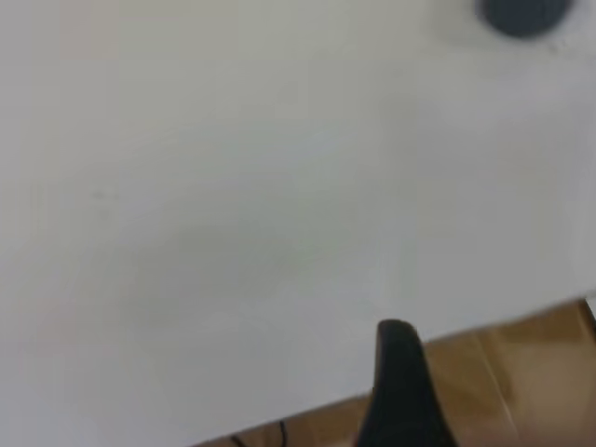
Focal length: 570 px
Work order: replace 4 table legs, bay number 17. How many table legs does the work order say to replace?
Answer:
The work order says to replace 4 table legs.
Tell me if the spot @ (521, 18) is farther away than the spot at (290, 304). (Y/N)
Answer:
Y
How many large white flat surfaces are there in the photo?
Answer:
Just one
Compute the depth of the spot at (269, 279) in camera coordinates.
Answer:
49.7 cm
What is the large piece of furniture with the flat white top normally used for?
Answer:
It is normally used for putting things on while working or eating.
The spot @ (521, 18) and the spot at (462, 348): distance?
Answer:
76.0 cm
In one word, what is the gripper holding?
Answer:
Nothing
